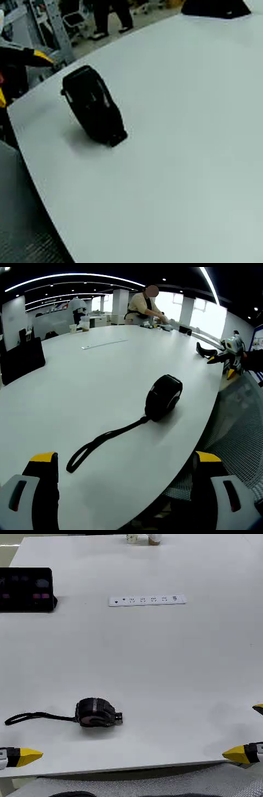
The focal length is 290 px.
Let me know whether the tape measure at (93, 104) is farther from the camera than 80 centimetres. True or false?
false
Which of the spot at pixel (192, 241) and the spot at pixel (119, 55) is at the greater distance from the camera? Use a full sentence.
Of the spot at pixel (192, 241) and the spot at pixel (119, 55), the one with the larger depth is the spot at pixel (119, 55).
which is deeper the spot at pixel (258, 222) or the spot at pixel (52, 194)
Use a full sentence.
Checking the spot at pixel (258, 222) against the spot at pixel (52, 194), the farther from the camera turns out to be the spot at pixel (52, 194).
